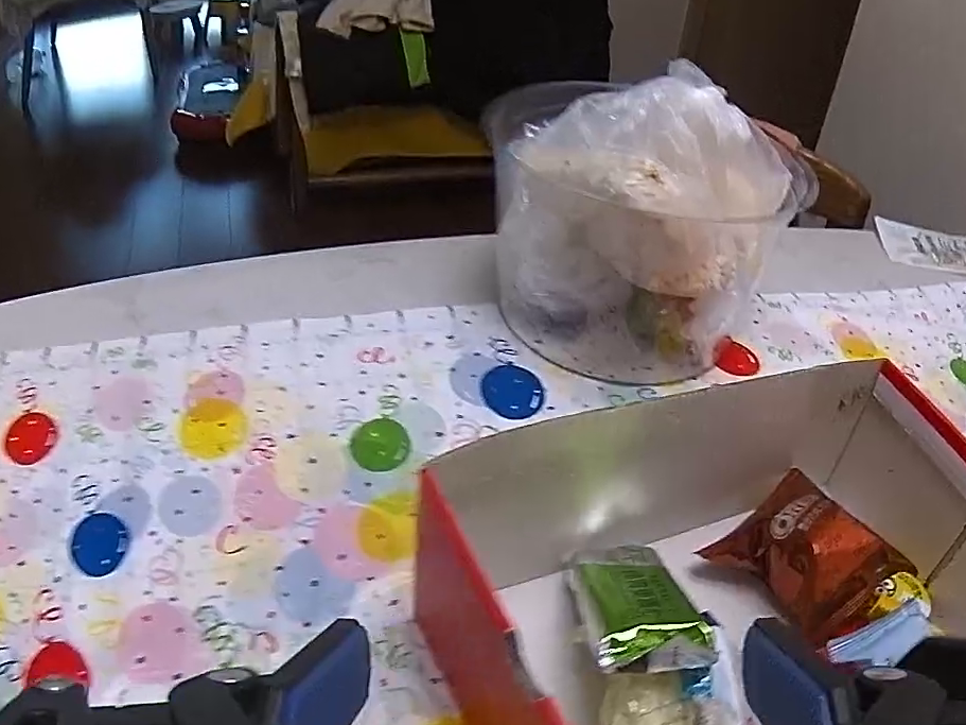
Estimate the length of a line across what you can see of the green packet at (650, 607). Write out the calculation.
Physical span ≈ 4.8 cm
Edge pixels: (580, 618), (690, 602)
Span in pixels = √((690 - 580)² + (618 - 602)²) = 111 px
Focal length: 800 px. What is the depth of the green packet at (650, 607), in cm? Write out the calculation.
Distance = focal length · physical span / span in pixels = 800 · 4.8 / 111 = 34.6 cm
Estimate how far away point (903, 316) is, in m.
0.68
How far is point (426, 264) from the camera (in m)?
0.62
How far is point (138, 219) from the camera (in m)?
1.97
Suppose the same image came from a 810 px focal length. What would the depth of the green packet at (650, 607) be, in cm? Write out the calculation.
Distance = focal length · physical span / span in pixels = 810 · 4.8 / 111 = 35.0 cm
